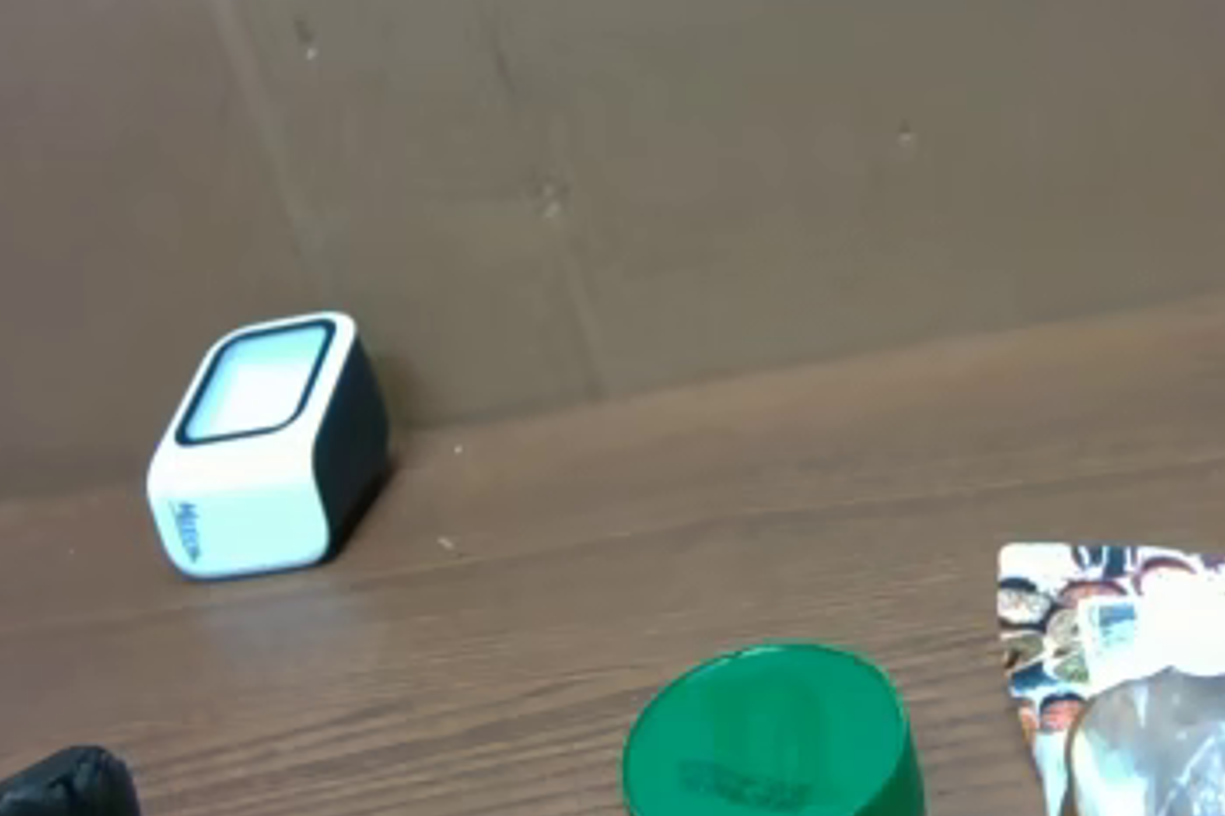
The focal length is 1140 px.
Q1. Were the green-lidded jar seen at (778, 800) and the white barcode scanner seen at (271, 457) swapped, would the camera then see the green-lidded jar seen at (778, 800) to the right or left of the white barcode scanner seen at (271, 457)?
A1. Left.

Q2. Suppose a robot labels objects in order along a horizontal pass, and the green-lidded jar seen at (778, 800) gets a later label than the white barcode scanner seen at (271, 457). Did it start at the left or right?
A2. Left.

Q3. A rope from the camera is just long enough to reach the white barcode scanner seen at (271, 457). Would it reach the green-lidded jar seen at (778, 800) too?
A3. Yes.

